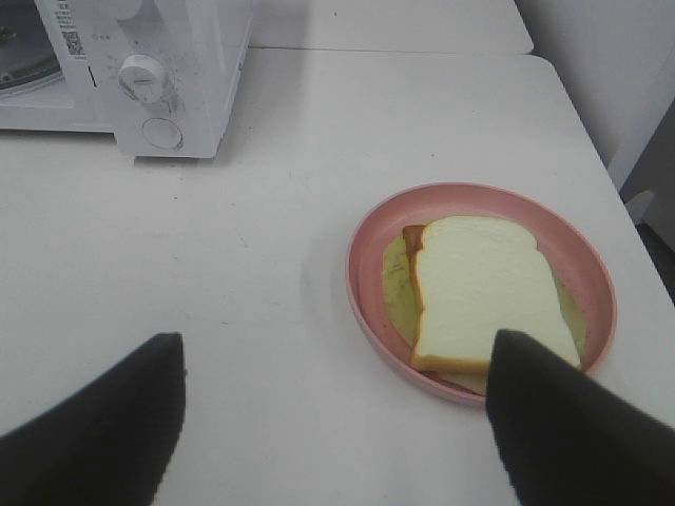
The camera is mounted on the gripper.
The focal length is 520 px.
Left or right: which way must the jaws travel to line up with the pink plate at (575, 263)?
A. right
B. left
A

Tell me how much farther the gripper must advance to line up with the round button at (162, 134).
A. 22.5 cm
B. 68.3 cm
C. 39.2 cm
C

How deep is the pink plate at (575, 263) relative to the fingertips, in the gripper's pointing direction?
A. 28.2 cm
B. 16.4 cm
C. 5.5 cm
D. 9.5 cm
A

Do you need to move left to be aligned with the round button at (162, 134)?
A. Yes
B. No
A

